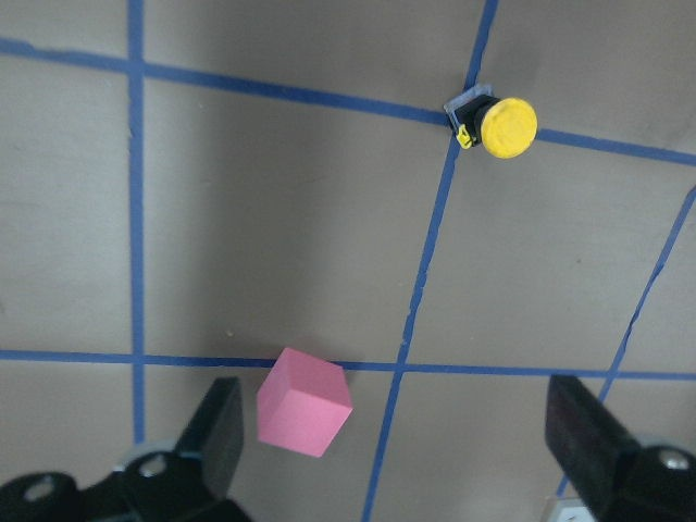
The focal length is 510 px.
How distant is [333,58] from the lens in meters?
0.36

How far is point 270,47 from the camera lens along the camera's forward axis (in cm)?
35.2

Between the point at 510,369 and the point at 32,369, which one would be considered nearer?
the point at 32,369

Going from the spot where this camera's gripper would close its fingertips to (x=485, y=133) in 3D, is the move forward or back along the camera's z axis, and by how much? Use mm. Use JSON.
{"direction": "forward", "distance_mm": 171}

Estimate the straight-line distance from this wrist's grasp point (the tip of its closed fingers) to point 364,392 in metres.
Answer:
0.35

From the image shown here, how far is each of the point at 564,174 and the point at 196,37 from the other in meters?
0.31

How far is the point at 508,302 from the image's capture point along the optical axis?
0.48m

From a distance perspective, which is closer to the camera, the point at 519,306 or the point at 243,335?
the point at 243,335

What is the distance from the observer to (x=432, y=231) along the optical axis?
17.18 inches

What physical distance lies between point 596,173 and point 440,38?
0.18 meters

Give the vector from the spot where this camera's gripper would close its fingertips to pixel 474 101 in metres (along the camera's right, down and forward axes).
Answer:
(0.073, -0.152, 0.206)

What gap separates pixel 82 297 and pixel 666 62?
50.8 centimetres

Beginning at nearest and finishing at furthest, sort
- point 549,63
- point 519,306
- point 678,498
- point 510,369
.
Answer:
1. point 678,498
2. point 549,63
3. point 519,306
4. point 510,369

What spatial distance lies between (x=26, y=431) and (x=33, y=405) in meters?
0.03

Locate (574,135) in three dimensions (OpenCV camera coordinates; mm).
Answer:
(182, -104, 423)

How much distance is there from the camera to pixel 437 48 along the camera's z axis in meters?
0.37

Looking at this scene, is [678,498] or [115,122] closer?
[678,498]

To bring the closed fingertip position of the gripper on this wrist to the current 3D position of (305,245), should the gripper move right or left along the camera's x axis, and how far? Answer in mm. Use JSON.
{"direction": "left", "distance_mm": 54}

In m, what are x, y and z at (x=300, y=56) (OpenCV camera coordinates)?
(-0.040, -0.144, 0.358)

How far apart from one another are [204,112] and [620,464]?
0.34 meters

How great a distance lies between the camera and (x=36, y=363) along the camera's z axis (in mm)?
422

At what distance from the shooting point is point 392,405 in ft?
1.67

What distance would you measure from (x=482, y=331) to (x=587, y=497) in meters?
0.38

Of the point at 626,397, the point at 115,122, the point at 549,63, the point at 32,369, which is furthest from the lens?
the point at 626,397

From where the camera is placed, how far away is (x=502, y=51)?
383mm

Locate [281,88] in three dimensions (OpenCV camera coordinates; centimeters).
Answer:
(-5.4, -12.3, 36.5)

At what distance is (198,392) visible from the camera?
1.517 ft
